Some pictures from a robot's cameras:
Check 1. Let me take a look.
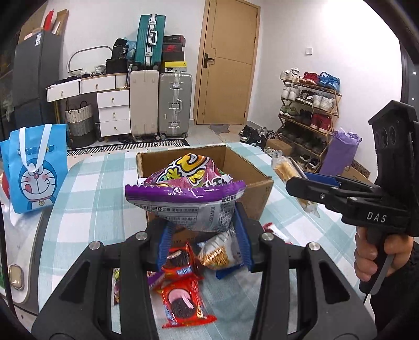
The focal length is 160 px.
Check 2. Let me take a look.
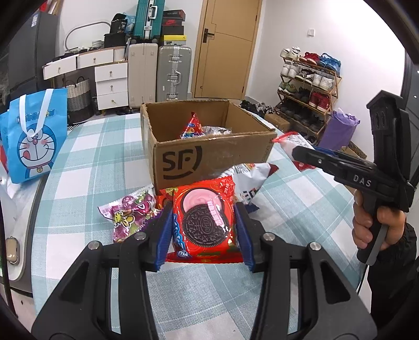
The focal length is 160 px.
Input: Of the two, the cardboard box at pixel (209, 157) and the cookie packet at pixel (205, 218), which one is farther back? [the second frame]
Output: The cardboard box
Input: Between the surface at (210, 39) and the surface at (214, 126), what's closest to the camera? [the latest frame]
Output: The surface at (214, 126)
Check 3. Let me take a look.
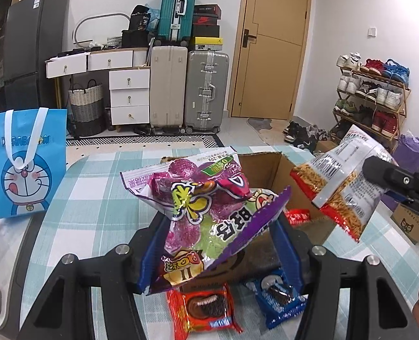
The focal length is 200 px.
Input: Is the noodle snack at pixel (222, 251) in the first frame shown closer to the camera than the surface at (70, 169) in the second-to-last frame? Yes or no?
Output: Yes
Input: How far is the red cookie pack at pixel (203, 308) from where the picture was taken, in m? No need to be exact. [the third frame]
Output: 0.2m
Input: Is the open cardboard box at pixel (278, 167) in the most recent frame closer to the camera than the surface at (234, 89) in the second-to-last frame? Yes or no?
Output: Yes
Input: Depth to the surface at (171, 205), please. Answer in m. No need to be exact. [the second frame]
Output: 0.1m
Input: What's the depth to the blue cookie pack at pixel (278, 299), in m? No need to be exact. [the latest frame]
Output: 0.2m
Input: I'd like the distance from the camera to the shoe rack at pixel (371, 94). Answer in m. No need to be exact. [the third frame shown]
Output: 1.1m
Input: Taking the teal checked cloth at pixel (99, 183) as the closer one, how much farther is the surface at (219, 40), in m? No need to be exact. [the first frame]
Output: 1.7m
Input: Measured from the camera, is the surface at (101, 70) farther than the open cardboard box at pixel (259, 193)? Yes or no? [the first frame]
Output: Yes
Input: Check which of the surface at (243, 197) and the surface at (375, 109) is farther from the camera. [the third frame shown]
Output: The surface at (375, 109)
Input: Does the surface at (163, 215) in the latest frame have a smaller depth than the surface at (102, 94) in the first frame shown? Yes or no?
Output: Yes
